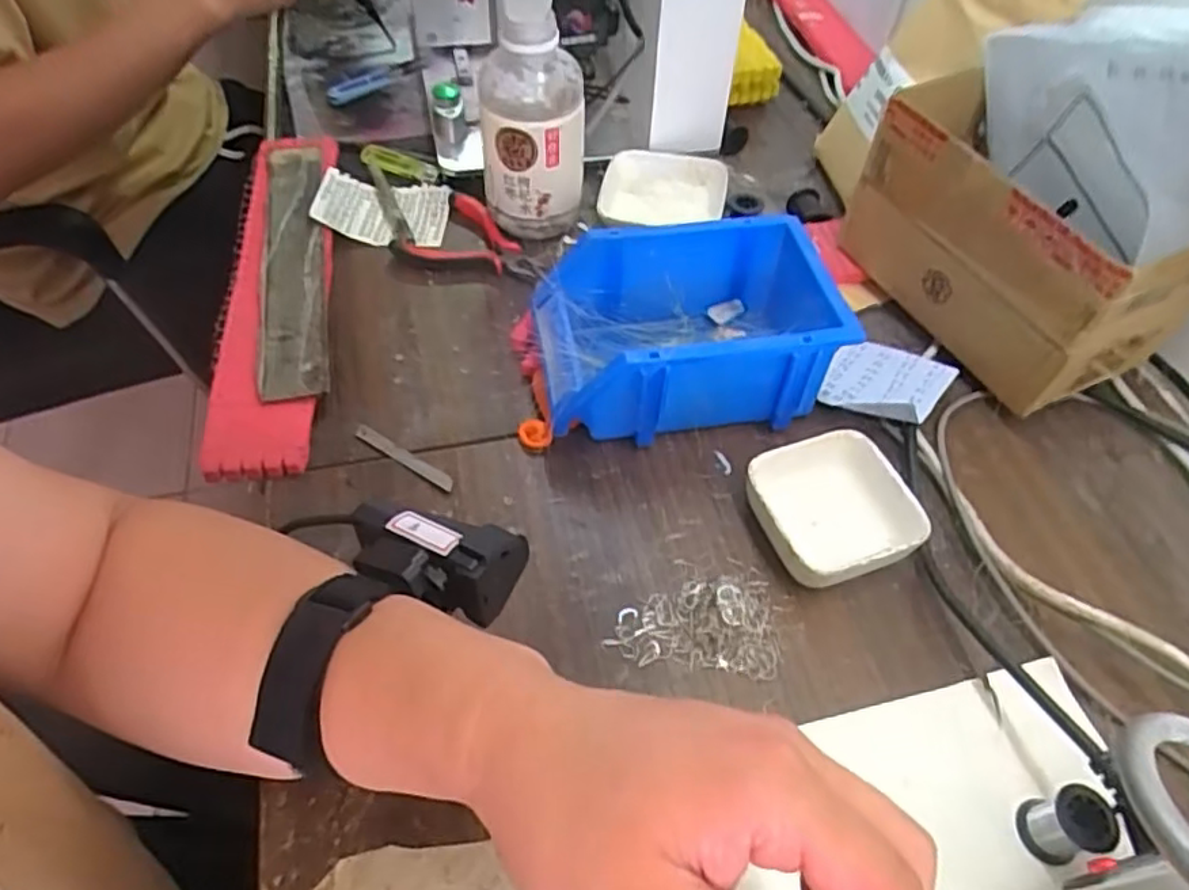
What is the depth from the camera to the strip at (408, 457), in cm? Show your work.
Edge pixels: (356, 428), (453, 488)
True span parallel to the image plane ≈ 7.1 cm
Span in pixels = √((453 - 356)² + (488 - 428)²) = 114 px
Focal length ≈ 760 px
Depth = focal length × true span / span in pixels = 760 × 7.1 / 114 = 47.3 cm
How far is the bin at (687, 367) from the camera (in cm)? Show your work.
Edge pixels: (534, 334), (865, 334)
True span parallel to the image plane ≈ 21.3 cm
Span in pixels = 865 - 534 = 331 px
Depth = focal length × true span / span in pixels = 760 × 21.3 / 331 = 48.9 cm
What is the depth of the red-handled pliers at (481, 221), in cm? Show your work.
Edge pixels: (391, 245), (542, 269)
True span parallel to the image plane ≈ 11.9 cm
Span in pixels = √((542 - 391)² + (269 - 245)²) = 153 px
Depth = focal length × true span / span in pixels = 760 × 11.9 / 153 = 59.1 cm
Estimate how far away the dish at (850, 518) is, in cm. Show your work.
Edge pixels: (804, 439), (872, 572)
True span parallel to the image plane ≈ 8.6 cm
Span in pixels = √((872 - 804)² + (572 - 439)²) = 149 px
Depth = focal length × true span / span in pixels = 760 × 8.6 / 149 = 43.9 cm
